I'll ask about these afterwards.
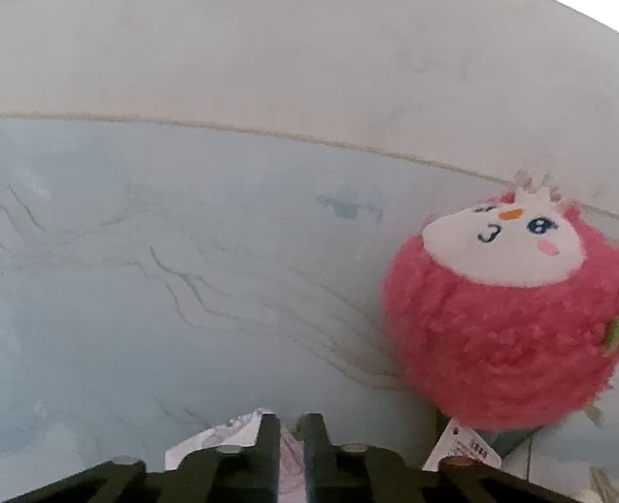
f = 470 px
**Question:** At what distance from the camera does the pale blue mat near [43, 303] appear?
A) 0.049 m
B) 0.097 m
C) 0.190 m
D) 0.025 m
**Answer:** C)

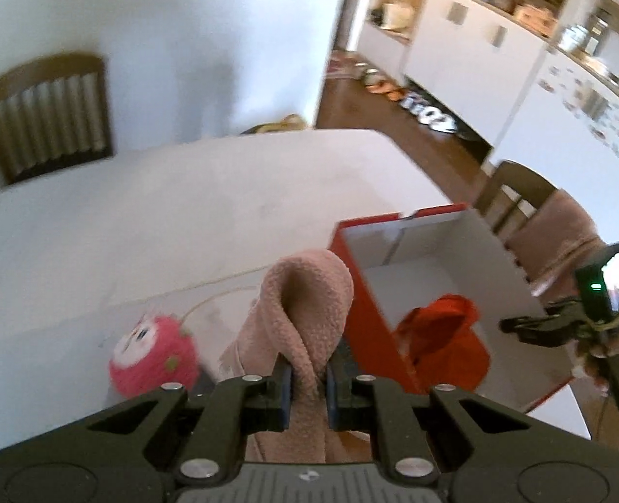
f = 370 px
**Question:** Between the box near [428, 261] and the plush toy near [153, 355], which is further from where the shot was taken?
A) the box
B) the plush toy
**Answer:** A)

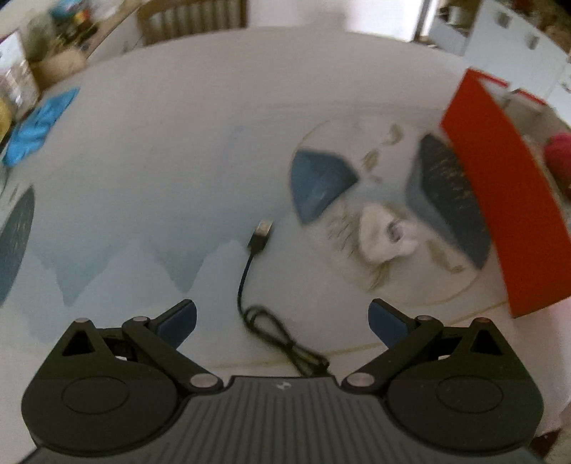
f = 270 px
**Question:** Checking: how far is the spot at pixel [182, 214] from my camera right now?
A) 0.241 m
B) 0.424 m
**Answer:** A)

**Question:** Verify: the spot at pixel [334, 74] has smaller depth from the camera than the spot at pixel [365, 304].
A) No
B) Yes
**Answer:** A)

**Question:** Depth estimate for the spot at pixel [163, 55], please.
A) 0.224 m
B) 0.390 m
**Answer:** B)

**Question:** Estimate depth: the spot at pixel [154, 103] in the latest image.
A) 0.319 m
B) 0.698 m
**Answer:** A)

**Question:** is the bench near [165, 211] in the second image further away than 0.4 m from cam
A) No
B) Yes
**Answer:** B)

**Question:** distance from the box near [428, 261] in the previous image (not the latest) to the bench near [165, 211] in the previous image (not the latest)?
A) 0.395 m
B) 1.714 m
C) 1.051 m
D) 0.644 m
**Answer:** A)

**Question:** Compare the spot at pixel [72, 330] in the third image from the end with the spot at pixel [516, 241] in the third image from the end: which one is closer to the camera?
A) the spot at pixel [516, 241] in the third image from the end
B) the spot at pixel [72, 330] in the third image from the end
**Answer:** A)

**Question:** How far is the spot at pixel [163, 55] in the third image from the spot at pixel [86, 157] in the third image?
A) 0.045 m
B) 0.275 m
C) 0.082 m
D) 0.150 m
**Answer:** B)

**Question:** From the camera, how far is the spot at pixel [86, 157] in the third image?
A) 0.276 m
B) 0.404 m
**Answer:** A)

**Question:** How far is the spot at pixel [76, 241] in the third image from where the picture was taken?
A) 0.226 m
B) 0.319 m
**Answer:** A)

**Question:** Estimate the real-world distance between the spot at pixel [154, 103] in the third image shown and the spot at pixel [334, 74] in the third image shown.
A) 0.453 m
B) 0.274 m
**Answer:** B)

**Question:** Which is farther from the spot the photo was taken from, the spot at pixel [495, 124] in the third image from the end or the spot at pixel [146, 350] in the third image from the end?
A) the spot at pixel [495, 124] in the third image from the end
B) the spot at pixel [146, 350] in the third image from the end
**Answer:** A)

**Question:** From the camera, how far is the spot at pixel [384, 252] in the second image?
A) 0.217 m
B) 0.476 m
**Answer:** B)

